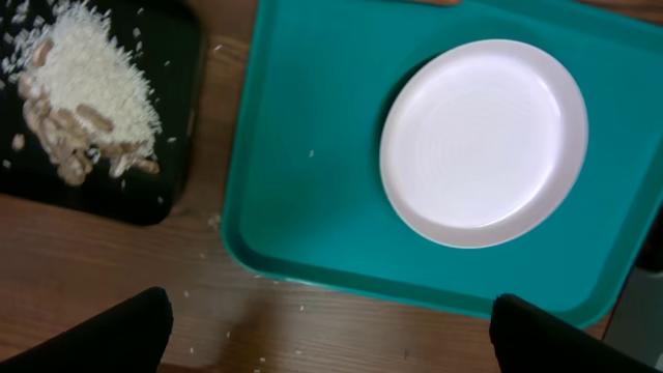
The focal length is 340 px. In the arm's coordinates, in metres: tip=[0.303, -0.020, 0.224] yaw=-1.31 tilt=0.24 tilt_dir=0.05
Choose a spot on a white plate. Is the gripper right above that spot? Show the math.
White plate: pixel (484, 145)
Going straight down, the gripper lands at: (319, 169)
Error right in the image ≈ 0.155 m
Error up in the image ≈ 0.024 m
Image right, in the arm's axes = (cos(yaw), sin(yaw)) = (cos(-1.31), sin(-1.31)) = (0.258, -0.966)
Image up, in the arm's axes = (-sin(yaw), cos(yaw)) = (0.966, 0.258)
Move = error right · image right + error up · image up = 0.155 · (0.258, -0.966) + 0.024 · (0.966, 0.258) = (0.063, -0.144) m
New position = tip + move = (0.303, -0.020) + (0.063, -0.144) = (0.366, -0.164) m
Length of the move = √(0.063² + (-0.144)²) = 0.157 m
Lined up (within 0.02 m)? 0.157 ≥ 0.02, so no
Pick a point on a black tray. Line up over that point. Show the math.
Black tray: pixel (137, 203)
Going straight down, the gripper lands at: (319, 169)
Error right in the image ≈ -0.173 m
Error up in the image ≈ -0.033 m
Image right, in the arm's axes = (cos(yaw), sin(yaw)) = (cos(-1.31), sin(-1.31)) = (0.258, -0.966)
Image up, in the arm's axes = (-sin(yaw), cos(yaw)) = (0.966, 0.258)
Move = error right · image right + error up · image up = -0.173 · (0.258, -0.966) + (-0.033) · (0.966, 0.258) = (-0.077, 0.159) m
New position = tip + move = (0.303, -0.020) + (-0.077, 0.159) = (0.226, 0.139) m
Length of the move = √((-0.077)² + 0.159²) = 0.177 m
Lined up before the move (within 0.02 m)? 0.177 ≥ 0.02, so no
